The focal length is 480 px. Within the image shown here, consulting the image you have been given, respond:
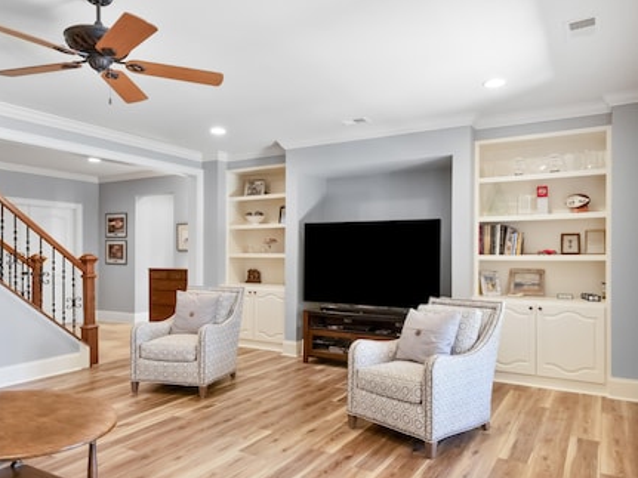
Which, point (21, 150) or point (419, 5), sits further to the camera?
point (21, 150)

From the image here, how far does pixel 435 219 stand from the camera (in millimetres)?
4761

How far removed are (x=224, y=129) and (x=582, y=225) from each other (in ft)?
11.7

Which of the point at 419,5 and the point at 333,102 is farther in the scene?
the point at 333,102

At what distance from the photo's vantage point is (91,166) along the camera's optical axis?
722cm

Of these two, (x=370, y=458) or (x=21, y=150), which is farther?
(x=21, y=150)

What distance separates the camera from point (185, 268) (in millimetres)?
7489

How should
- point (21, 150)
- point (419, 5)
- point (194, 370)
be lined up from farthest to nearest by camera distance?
point (21, 150) → point (194, 370) → point (419, 5)

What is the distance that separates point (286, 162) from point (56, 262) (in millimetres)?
4723

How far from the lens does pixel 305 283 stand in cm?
546

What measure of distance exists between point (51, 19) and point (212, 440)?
8.55ft

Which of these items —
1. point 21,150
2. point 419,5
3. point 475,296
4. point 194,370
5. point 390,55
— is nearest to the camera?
point 419,5

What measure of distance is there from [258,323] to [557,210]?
3493 millimetres

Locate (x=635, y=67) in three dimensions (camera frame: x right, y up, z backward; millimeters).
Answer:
(2141, 1156, -3311)

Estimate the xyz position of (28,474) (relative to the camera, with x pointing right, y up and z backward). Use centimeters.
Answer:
(-143, -116, -229)

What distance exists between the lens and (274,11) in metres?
2.59

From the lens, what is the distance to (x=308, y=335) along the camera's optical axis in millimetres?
5146

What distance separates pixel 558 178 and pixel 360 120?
1.87 metres

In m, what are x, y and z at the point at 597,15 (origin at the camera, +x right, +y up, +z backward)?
(1.48, 1.18, -2.62)

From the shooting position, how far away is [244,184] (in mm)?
6358

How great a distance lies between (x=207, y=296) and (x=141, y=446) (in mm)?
1640

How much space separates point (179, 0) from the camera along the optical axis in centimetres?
250

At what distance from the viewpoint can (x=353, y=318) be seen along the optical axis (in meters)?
4.92
